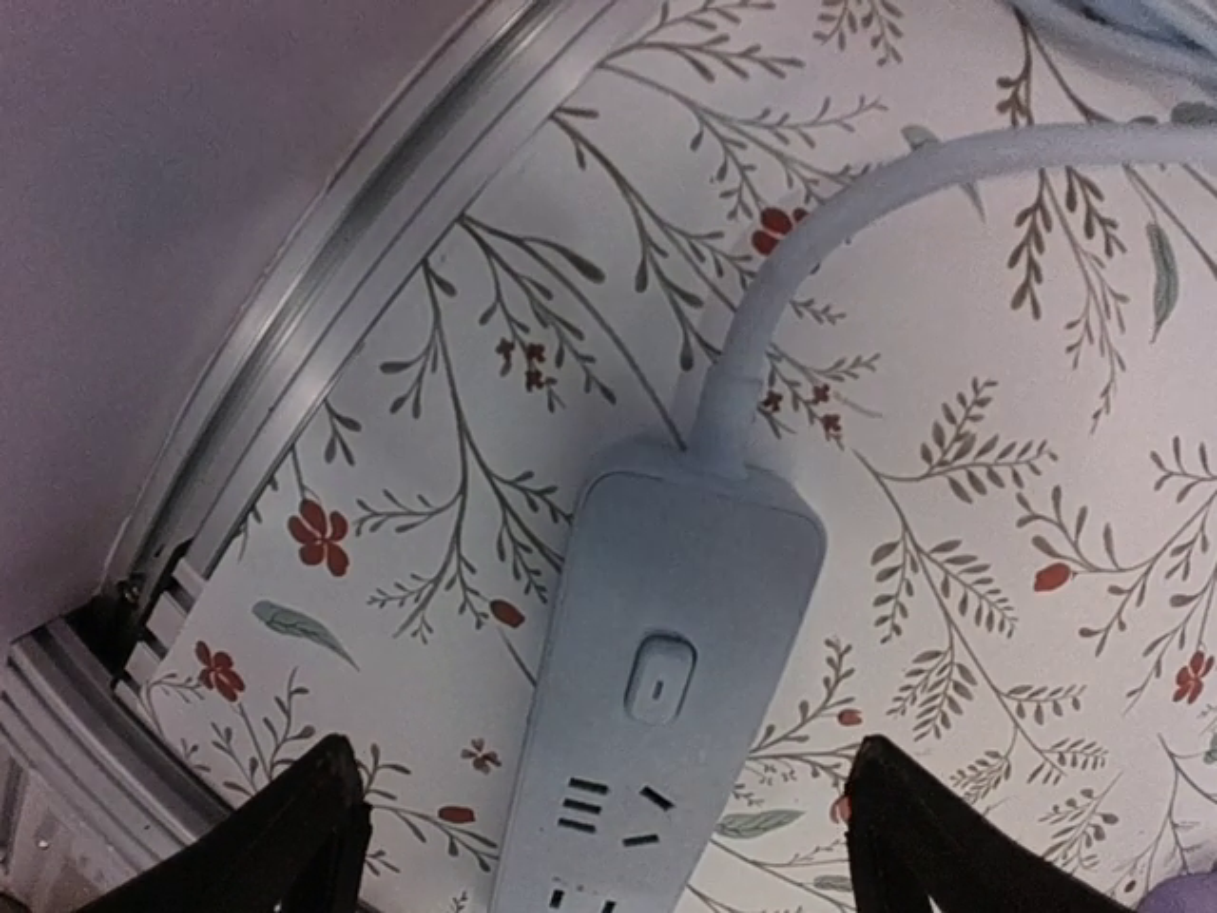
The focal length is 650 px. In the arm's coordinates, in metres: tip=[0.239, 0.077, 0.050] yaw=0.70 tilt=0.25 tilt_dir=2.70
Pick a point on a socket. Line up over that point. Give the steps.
Socket: at (691, 575)
Going straight down, the gripper lands at: (618, 701)
Offset right in the image ≈ 0.012 m
Offset up in the image ≈ 0.027 m
Image right, in the arm's axes = (cos(yaw), sin(yaw)) = (cos(0.70), sin(0.70)) = (0.765, 0.644)
Image up, in the arm's axes = (-sin(yaw), cos(yaw)) = (-0.644, 0.765)
Move = offset right × image right + offset up × image up = 0.012 × (0.765, 0.644) + 0.027 × (-0.644, 0.765) = (-0.008, 0.028) m
New position = tip + move = (0.239, 0.077) + (-0.008, 0.028) = (0.231, 0.105) m
Length of the move = √((-0.008)² + 0.028²) = 0.029 m
Lined up before moving (within 0.02 m)? 0.029 ≥ 0.02, so no
